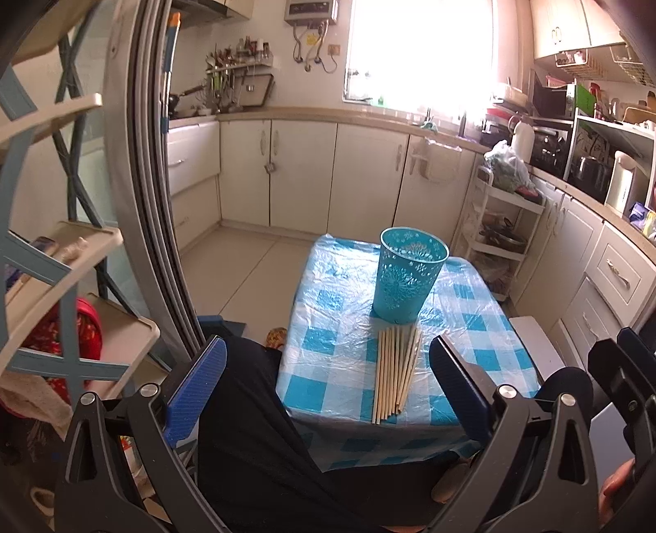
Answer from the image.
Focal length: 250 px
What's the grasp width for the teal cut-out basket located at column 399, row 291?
roughly 10.7 cm
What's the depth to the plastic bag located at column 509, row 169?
roughly 83.5 cm
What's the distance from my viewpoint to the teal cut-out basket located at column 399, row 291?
roughly 43.5 cm
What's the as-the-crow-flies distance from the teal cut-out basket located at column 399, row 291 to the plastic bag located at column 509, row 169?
roughly 91.2 cm
